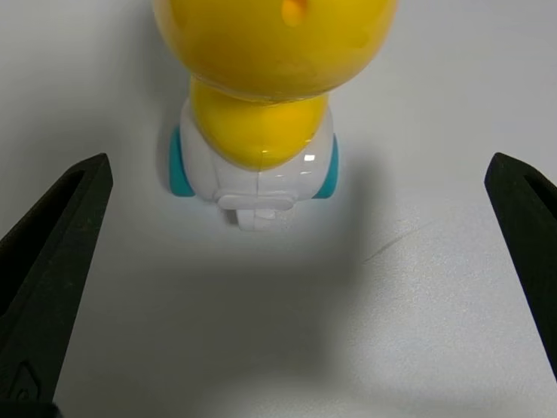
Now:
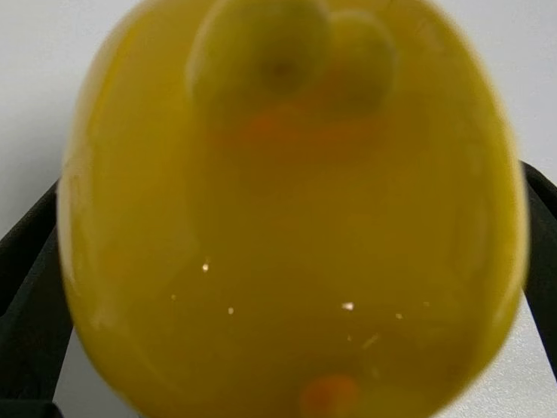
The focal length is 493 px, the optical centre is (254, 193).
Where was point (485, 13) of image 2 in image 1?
out of view
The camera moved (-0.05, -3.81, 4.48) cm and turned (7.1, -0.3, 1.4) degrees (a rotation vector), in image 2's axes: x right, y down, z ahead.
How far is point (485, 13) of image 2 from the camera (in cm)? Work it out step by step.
Same point in image 1: out of view, so can't triangulate
Estimated depth ≈ 19.2 cm
